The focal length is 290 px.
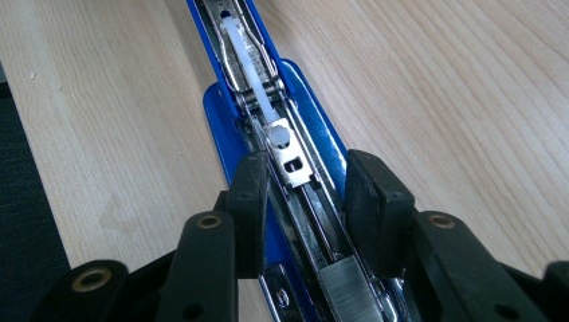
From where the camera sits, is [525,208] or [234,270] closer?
[234,270]

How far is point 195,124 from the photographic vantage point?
0.141 metres

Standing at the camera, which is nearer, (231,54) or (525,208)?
(231,54)

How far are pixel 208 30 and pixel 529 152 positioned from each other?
0.150 meters

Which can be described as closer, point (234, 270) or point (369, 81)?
point (234, 270)

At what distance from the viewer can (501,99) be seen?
14.1cm

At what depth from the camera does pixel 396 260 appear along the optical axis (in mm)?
73

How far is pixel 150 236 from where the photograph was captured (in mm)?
129

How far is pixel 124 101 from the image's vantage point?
0.145m

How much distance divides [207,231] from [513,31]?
18.1 centimetres

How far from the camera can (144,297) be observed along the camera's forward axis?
0.059 m

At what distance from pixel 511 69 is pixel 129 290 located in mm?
184

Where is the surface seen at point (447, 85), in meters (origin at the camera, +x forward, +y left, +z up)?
(0.144, -0.081, 0.037)

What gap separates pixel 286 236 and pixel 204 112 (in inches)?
3.19

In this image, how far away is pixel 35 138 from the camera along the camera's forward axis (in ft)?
0.464

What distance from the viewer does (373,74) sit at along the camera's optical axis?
0.479 feet

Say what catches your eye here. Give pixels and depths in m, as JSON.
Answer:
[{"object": "white plastic pusher rod", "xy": [251, 66], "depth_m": 0.096}]

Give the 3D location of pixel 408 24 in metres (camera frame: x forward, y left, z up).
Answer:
(0.153, -0.066, 0.072)
